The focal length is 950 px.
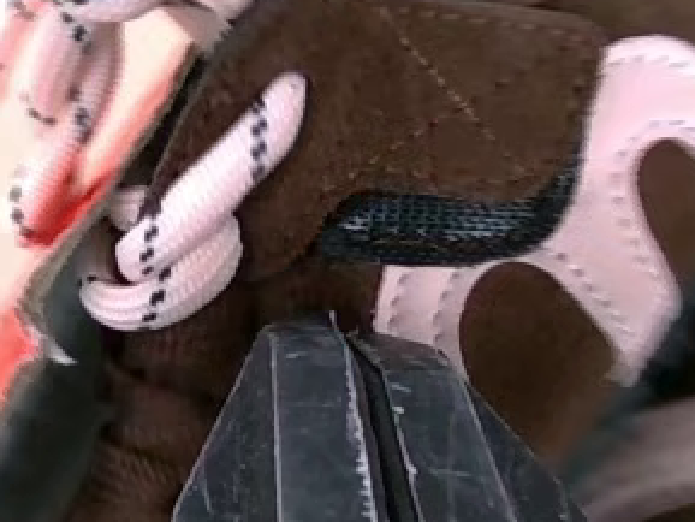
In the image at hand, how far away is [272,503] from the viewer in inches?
2.56

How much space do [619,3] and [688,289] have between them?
35 millimetres

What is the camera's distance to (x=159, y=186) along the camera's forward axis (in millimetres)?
94

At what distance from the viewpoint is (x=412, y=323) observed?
0.108 metres

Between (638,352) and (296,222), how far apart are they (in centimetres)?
4.5

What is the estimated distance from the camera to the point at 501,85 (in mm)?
100

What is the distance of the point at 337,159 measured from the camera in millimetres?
98

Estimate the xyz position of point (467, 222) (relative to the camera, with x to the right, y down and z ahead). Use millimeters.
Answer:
(13, -4, 104)

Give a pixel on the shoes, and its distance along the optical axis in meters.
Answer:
(474,119), 0.100 meters

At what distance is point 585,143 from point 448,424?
0.141 feet

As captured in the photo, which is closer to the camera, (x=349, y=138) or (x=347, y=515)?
(x=347, y=515)

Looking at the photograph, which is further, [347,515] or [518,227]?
[518,227]

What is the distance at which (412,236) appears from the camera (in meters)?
0.104

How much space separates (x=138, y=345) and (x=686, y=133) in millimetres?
70

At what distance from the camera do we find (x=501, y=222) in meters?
0.105

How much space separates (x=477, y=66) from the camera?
0.099 metres

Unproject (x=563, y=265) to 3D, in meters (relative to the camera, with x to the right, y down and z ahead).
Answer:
(0.025, 0.001, 0.113)
